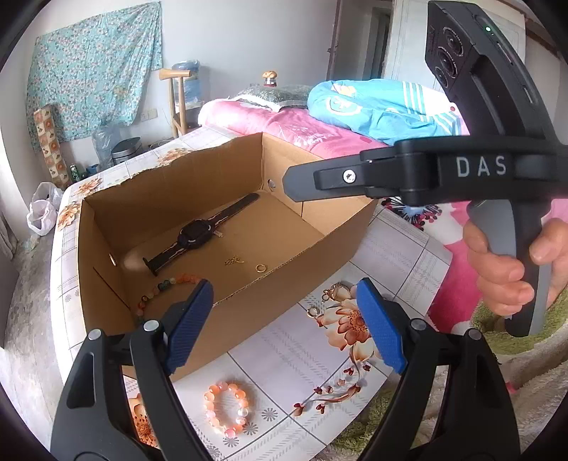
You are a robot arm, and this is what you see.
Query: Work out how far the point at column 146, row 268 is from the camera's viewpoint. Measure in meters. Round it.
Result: about 0.25 m
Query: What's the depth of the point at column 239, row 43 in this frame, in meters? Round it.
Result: about 1.57 m
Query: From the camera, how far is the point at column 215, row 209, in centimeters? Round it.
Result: about 36 cm
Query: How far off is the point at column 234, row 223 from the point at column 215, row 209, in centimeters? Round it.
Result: about 5 cm
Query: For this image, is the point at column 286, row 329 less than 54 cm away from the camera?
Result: yes
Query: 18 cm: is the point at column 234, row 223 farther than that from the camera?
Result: yes
